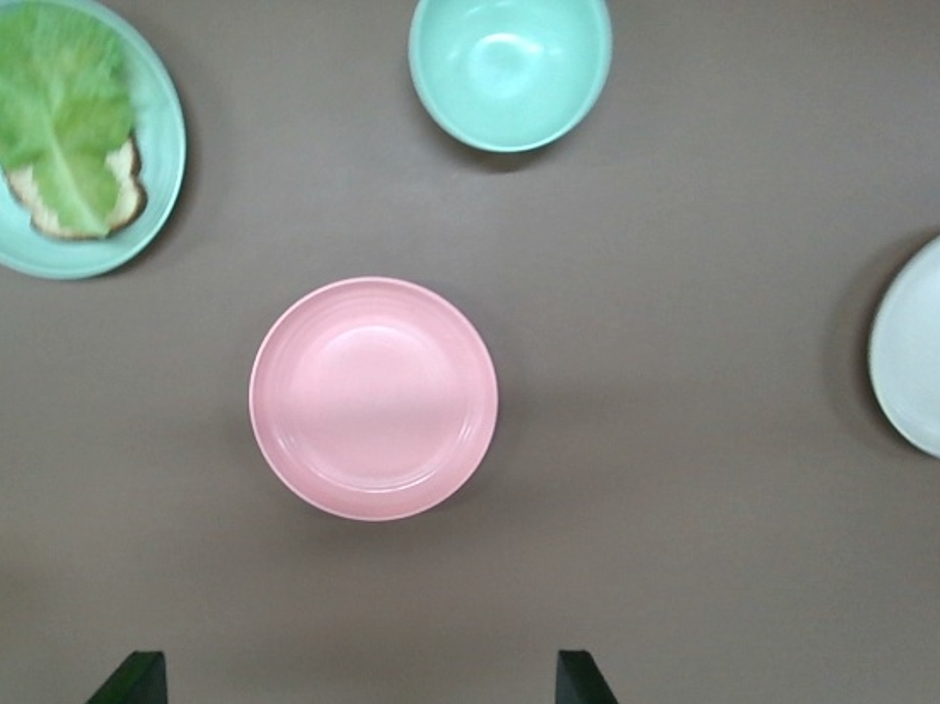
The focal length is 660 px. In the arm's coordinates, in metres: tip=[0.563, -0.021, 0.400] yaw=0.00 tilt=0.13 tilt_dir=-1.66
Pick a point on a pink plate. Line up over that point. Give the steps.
Pink plate: pixel (374, 384)
Where the gripper would land: (396, 391)
Offset right in the picture ≈ -0.019 m
Offset up in the picture ≈ 0.007 m
Picture right, in the arm's axes = (cos(yaw), sin(yaw)) = (cos(0.00), sin(0.00)) = (1.000, 0.000)
Picture up, in the arm's axes = (-sin(yaw), cos(yaw)) = (0.000, 1.000)
Move = offset right · picture right + offset up · picture up = -0.019 · (1.000, 0.000) + 0.007 · (0.000, 1.000) = (-0.019, 0.007) m
Target = tip + move = (0.563, -0.021) + (-0.019, 0.007) = (0.544, -0.014) m
Length of the move = √((-0.019)² + 0.007²) = 0.02025 m
Lined up already (within 0.02 m)? 0.02025 ≥ 0.02, so no
